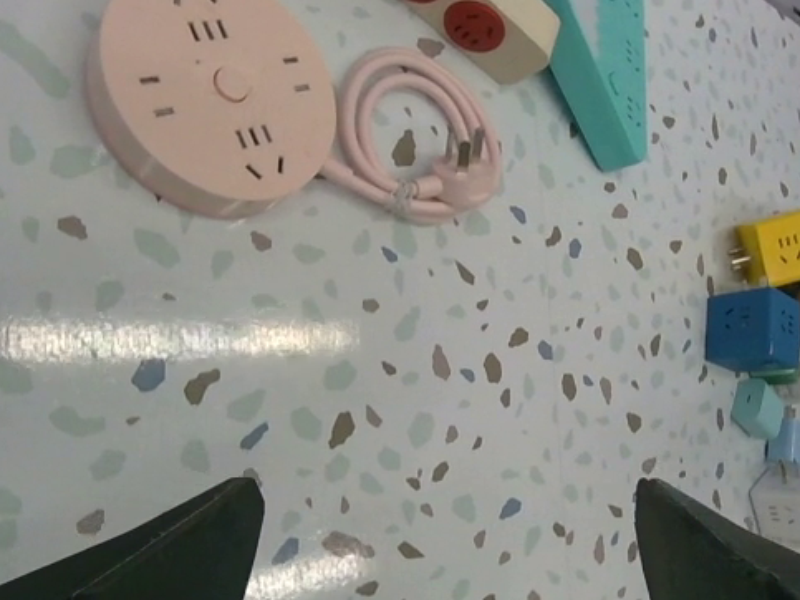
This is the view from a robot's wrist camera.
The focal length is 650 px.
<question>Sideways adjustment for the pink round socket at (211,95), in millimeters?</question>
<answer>Looks like 103 millimeters left.</answer>
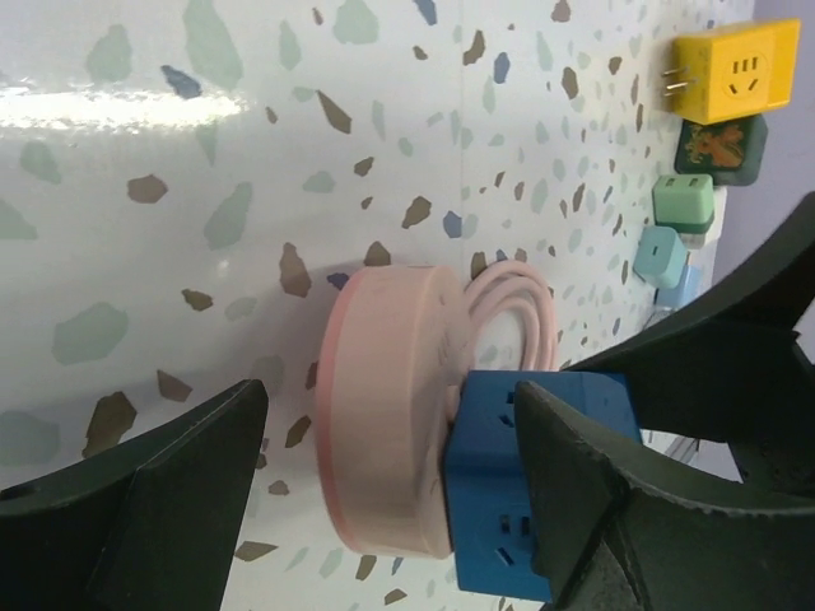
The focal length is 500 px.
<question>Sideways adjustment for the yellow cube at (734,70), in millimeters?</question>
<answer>Looks like 236 millimeters right.</answer>
